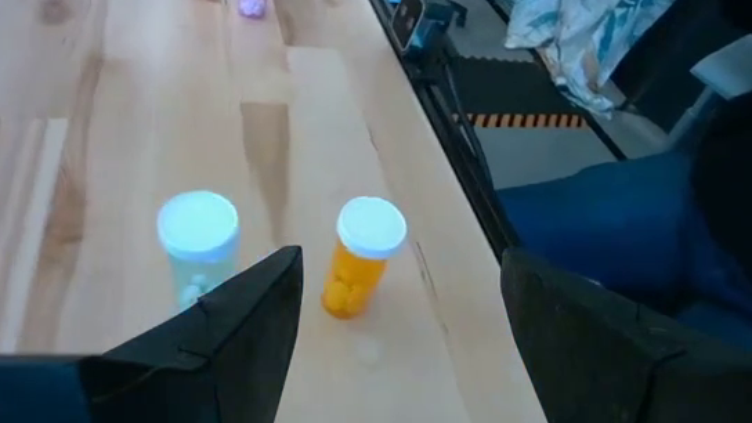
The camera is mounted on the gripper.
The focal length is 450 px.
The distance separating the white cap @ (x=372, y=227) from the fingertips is 3 inches.
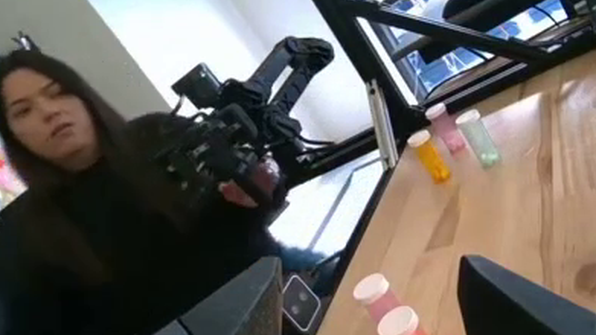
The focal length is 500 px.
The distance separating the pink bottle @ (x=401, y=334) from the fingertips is 8 inches.
